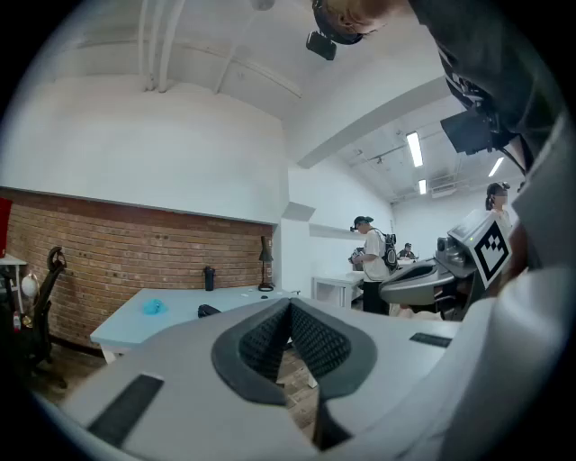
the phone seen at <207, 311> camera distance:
562 mm
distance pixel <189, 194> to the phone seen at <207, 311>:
915 mm
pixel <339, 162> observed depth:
2753 mm
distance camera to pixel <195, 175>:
1017 mm
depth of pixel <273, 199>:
1486 mm
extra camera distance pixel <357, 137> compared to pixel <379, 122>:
207 mm
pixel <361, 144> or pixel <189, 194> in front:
pixel <189, 194>
